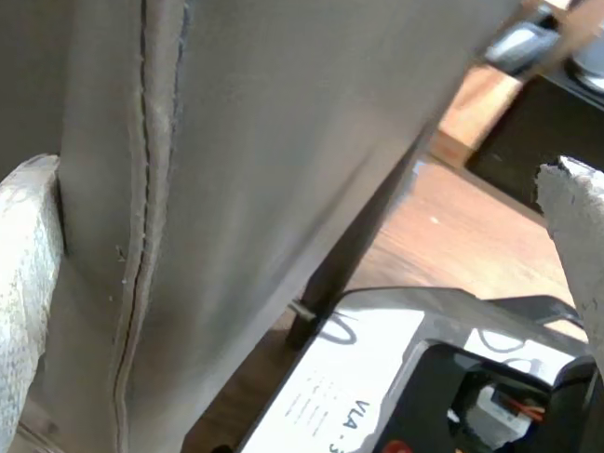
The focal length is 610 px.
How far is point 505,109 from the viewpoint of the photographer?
0.97 metres

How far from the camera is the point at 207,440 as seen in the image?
2.445 ft

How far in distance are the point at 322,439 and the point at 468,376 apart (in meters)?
0.17

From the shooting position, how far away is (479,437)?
0.61 m

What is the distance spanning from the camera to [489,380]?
0.61m

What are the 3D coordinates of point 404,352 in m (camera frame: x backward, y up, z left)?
(-0.593, -0.120, -0.097)

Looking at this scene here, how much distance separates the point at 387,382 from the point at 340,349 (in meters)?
0.05

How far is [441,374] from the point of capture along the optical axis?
0.59 metres

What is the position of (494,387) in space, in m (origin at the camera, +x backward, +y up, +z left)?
(-0.613, -0.157, -0.187)

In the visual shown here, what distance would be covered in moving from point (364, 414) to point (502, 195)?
2.191 feet

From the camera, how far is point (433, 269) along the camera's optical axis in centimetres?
102.4

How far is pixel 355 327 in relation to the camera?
59.1 centimetres

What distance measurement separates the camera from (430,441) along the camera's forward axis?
55.2 centimetres

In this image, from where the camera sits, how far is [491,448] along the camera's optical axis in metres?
0.60

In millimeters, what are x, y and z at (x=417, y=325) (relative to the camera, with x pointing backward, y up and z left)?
(-613, -97, -113)

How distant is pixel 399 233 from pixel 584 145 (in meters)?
0.31
